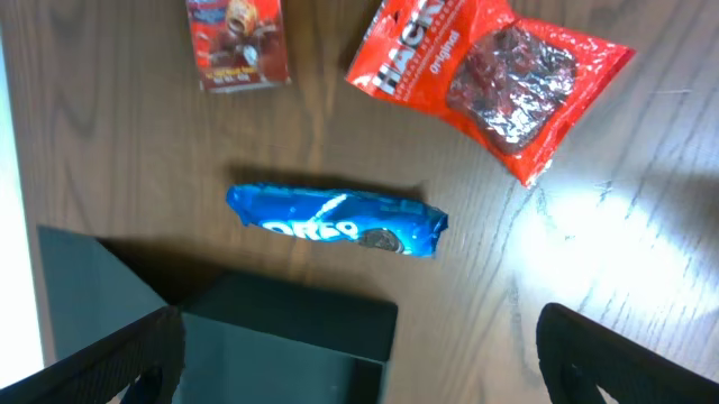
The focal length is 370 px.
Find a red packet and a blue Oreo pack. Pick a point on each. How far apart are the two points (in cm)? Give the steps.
Red packet: at (236, 26), depth ≈ 26.5 cm
Blue Oreo pack: at (390, 223), depth ≈ 28.3 cm
Offset in the image plane ≈ 18.5 cm
Depth offset = 28.3 - 26.5 = 1.8 cm
Total distance = √(offset in the image plane² + depth offset²) = √(18.5² + 1.8²) = 18.6 cm
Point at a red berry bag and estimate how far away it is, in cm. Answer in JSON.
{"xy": [495, 71], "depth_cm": 24.8}
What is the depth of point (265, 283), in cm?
36.1
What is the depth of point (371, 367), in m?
0.368
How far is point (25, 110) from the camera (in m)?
0.374
